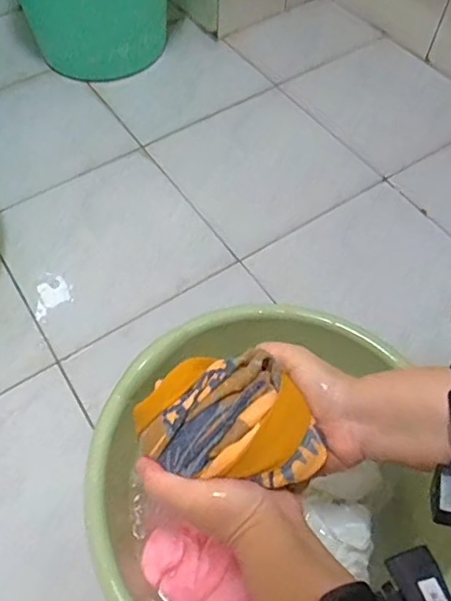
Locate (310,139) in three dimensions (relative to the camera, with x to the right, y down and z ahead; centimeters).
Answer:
(15.8, -30.3, 97.5)

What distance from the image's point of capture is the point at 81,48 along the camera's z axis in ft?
3.31

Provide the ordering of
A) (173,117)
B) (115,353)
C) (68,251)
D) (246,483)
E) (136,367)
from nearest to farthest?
(246,483) < (136,367) < (115,353) < (68,251) < (173,117)

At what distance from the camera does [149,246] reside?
0.82 m

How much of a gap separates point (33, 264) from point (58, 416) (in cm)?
24.9

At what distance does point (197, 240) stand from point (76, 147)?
298 mm

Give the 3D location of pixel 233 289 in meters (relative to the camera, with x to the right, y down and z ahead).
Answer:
(0.012, -0.018, 0.805)

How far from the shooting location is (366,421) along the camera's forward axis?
386 mm

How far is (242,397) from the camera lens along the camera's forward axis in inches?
14.86

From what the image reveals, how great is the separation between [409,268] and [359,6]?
75.5 cm

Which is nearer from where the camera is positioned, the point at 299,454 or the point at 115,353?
the point at 299,454

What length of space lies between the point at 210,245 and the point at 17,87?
58.2 cm

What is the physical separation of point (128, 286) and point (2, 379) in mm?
216

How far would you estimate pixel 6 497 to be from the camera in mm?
640

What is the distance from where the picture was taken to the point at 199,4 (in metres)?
1.14

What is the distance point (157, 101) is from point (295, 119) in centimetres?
32.0

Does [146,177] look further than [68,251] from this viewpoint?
Yes

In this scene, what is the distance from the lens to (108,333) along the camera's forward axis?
748mm

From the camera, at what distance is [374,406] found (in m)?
0.38

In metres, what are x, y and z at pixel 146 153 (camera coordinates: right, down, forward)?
(-0.146, -0.272, 0.951)

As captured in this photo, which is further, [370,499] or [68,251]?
[68,251]

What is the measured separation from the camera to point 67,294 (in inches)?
30.40

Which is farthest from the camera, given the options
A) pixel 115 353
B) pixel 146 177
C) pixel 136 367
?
pixel 146 177
